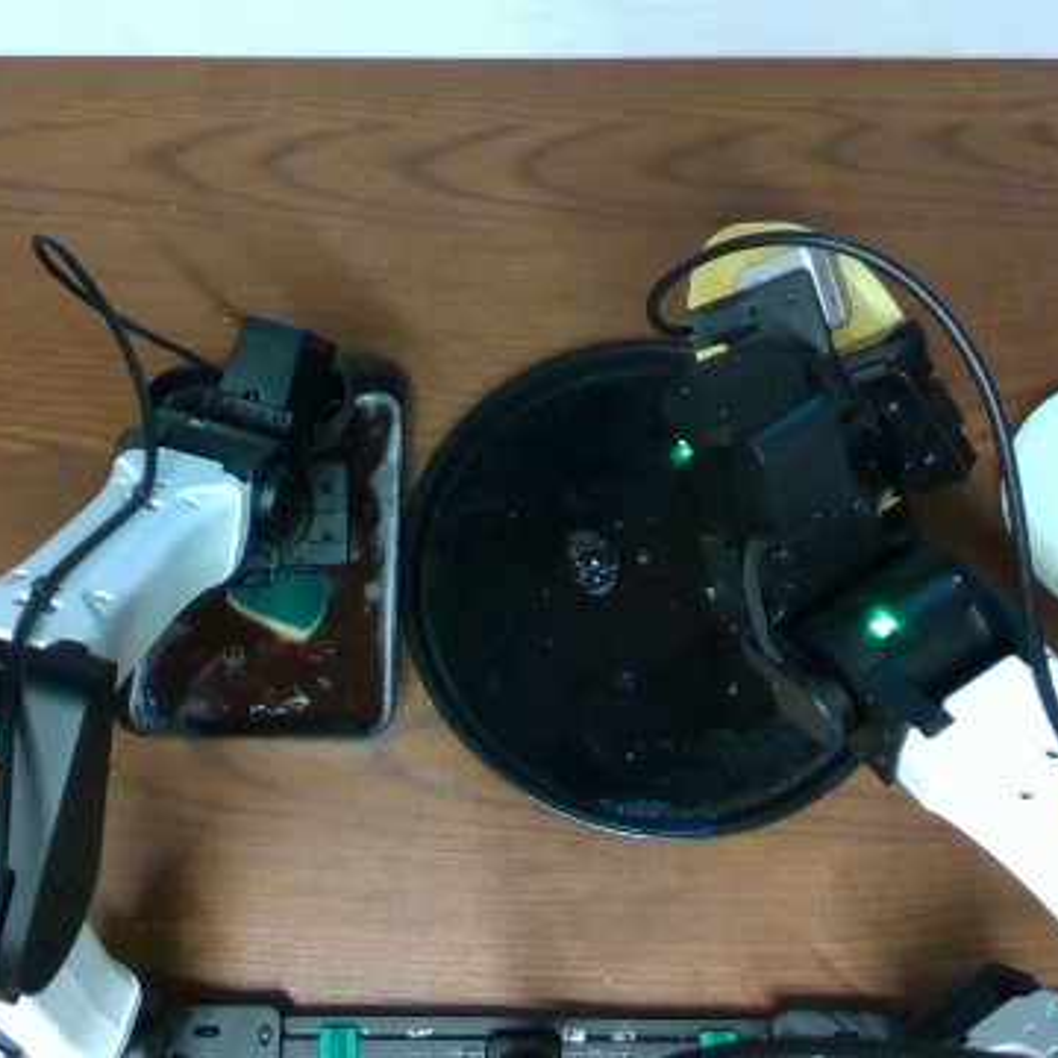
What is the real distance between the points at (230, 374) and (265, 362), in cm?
2.0
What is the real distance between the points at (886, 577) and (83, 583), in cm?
31.6
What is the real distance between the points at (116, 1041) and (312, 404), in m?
0.348
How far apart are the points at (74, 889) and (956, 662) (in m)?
0.337
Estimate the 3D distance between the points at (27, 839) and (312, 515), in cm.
39.9
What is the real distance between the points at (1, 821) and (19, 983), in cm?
5.7
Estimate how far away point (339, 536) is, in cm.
83.2
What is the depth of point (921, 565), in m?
0.528
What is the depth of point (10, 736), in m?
0.458
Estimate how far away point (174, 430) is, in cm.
66.1
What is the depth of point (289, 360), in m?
0.717
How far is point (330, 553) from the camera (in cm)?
83.1
